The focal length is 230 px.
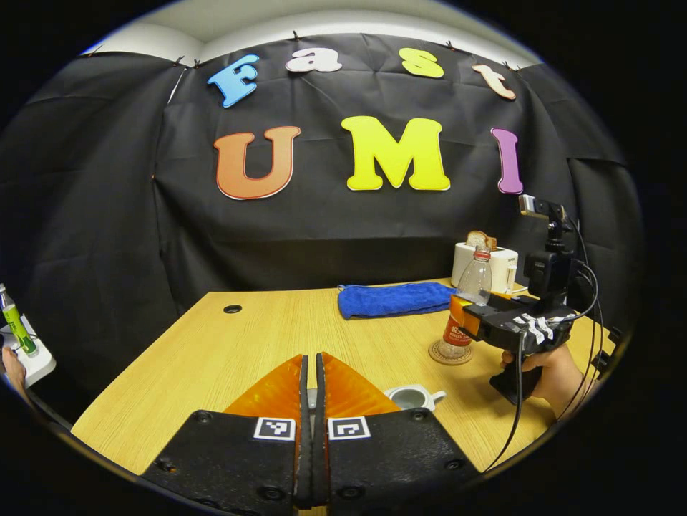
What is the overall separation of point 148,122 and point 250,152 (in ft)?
1.66

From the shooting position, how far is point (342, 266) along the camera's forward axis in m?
0.71

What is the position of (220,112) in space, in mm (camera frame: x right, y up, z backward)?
(-438, 638, -610)

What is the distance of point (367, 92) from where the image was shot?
605 millimetres

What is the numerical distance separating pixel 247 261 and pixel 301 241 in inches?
7.82

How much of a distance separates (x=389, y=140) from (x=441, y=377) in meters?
0.72

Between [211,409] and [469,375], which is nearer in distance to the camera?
[211,409]

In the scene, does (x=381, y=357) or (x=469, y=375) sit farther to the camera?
(x=381, y=357)

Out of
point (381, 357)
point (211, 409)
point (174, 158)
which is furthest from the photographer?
point (174, 158)

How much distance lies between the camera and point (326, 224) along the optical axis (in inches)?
26.75

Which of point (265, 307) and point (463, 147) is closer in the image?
point (265, 307)

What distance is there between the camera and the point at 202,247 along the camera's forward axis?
0.69 m

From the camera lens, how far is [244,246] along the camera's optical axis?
2.239ft

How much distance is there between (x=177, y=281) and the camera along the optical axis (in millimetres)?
681

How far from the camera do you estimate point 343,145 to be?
2.135ft

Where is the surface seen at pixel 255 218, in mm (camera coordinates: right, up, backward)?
(-273, 141, -667)

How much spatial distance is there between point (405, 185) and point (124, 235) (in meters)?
0.93

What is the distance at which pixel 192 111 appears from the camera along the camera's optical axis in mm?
580

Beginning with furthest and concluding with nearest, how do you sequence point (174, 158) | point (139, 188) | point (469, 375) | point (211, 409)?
1. point (174, 158)
2. point (139, 188)
3. point (469, 375)
4. point (211, 409)

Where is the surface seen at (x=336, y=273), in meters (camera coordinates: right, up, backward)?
(-0.021, -0.055, -0.720)

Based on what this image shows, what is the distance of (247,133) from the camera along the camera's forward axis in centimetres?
63.5

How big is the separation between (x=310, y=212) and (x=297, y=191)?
8.7 centimetres

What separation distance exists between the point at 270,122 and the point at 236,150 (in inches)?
6.61
